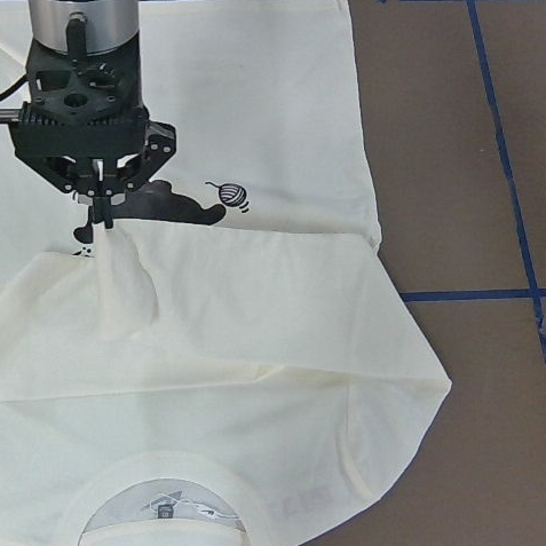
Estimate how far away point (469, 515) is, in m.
0.760
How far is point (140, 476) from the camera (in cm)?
75.9
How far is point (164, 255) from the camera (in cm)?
73.0
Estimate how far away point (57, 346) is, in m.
0.806
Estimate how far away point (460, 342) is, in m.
0.827
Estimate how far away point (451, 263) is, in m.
0.871
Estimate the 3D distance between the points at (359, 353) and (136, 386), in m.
0.228
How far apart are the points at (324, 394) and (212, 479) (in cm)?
13.8
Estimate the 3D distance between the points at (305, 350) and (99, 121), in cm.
38.6
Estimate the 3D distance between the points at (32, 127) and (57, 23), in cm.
7.2
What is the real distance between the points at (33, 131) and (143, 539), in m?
0.431
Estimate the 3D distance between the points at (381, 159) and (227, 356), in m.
0.306
